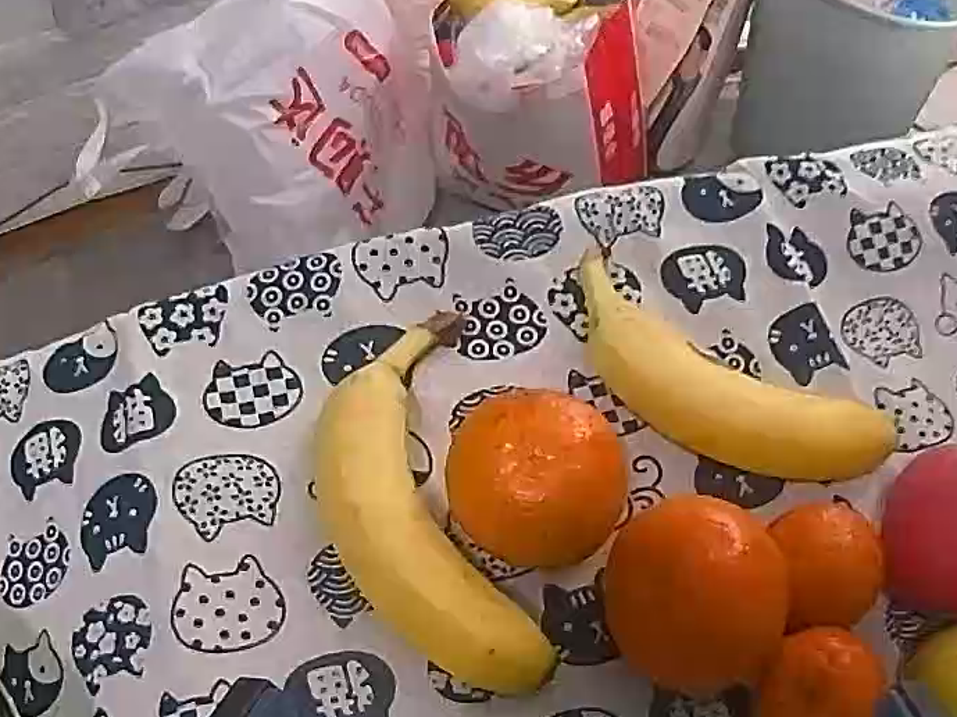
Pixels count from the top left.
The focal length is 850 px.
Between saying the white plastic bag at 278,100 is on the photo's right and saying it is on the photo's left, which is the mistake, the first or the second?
the first

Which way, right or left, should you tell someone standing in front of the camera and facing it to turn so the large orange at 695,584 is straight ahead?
left

